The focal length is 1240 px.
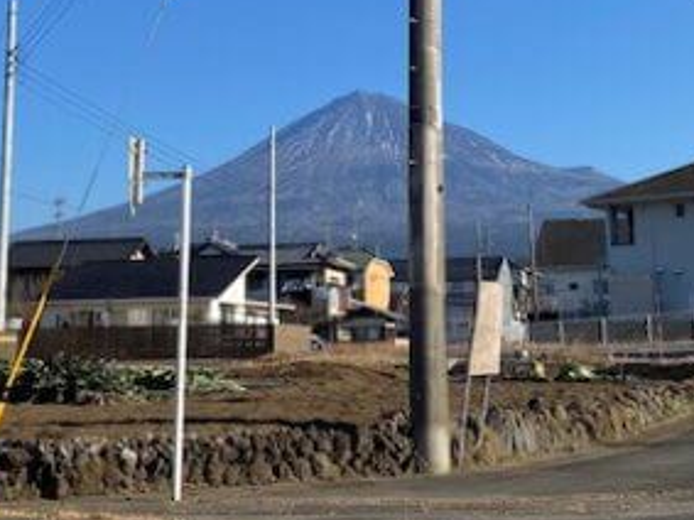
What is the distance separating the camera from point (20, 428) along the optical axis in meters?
14.2

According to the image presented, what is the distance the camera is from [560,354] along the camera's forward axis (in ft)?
110

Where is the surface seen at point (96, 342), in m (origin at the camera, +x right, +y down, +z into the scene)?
(-9.20, 2.99, 45.95)

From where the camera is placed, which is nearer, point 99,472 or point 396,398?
point 99,472

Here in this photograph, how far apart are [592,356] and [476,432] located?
718 inches

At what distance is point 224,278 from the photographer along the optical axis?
6153cm

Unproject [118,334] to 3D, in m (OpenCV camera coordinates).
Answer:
(-8.39, 2.72, 45.96)

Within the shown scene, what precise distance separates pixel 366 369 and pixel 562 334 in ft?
61.8

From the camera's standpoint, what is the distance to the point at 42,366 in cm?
1927

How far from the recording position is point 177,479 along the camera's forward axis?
10.7 m

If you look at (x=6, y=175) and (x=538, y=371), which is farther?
(x=6, y=175)

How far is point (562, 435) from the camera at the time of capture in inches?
600

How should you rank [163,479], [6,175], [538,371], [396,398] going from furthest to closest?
[6,175], [538,371], [396,398], [163,479]

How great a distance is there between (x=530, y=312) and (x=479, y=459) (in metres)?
60.6

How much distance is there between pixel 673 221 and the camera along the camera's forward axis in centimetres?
5549

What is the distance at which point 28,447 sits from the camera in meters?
12.0

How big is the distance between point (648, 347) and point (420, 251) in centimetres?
2585

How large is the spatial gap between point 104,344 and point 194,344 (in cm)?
335

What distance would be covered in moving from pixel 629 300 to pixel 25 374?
40671mm

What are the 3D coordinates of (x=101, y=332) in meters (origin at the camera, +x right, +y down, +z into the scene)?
(-9.11, 2.66, 46.39)

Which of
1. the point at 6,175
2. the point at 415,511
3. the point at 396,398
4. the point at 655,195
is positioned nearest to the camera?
the point at 415,511

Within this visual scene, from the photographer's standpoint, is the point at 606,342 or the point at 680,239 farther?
the point at 680,239

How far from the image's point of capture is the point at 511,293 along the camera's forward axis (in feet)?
250
